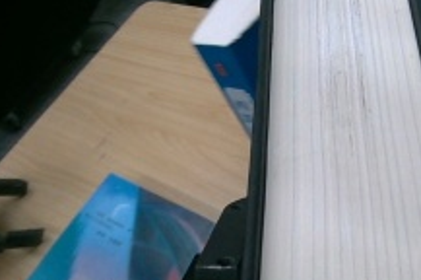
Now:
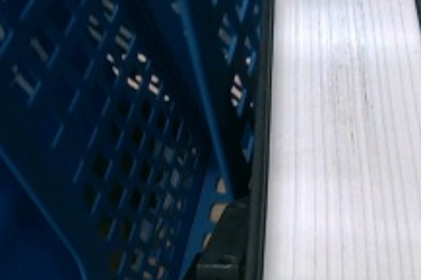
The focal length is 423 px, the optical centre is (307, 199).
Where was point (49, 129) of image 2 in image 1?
hidden
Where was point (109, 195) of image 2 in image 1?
hidden
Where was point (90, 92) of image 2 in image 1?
hidden
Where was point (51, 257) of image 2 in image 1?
hidden
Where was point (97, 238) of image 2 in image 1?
hidden
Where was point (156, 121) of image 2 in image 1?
hidden
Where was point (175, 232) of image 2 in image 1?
hidden
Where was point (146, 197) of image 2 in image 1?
hidden
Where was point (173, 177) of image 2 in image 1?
hidden
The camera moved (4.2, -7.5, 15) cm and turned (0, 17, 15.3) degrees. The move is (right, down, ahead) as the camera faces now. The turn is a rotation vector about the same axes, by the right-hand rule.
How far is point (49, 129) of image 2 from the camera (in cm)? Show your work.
In image 1: hidden, so can't triangulate
Estimated depth ≈ 16.7 cm
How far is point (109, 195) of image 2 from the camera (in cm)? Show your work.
In image 1: hidden, so can't triangulate
Estimated depth ≈ 21.0 cm
